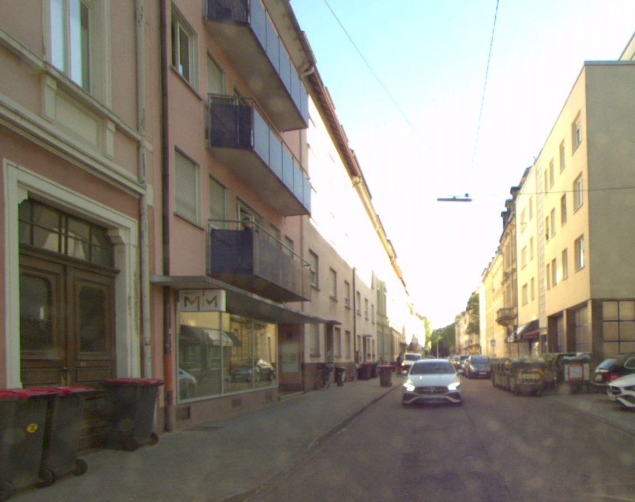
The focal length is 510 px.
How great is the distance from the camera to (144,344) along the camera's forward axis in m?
9.30

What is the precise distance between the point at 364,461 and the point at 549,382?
13.5 meters

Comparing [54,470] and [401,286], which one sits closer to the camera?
[54,470]

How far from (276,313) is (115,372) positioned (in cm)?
559

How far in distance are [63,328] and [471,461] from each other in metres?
6.13

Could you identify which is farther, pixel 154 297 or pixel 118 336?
pixel 154 297

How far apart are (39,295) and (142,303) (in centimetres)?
177

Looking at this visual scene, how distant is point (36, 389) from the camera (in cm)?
751

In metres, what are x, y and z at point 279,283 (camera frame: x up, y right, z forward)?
(-0.86, -0.80, 13.64)

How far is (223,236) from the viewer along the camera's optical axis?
39.5ft

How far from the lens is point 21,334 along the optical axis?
745 centimetres

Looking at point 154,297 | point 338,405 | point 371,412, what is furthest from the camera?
point 338,405

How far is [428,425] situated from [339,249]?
1614 centimetres

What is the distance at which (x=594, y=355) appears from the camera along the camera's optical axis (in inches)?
746

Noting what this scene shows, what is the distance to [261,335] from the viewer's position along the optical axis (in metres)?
49.8

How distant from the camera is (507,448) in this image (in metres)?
7.89

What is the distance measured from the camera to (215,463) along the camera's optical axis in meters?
7.87

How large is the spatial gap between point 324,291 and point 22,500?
58.1ft

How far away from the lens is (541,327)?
2988 centimetres

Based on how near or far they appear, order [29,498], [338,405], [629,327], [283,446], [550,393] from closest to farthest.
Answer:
[29,498]
[283,446]
[338,405]
[550,393]
[629,327]

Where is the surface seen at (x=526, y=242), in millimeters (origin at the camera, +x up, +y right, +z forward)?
(936, 15212, 35281)

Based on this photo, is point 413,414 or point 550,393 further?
point 550,393

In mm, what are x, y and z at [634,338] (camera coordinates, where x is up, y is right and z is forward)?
(-3376, 13396, 18917)
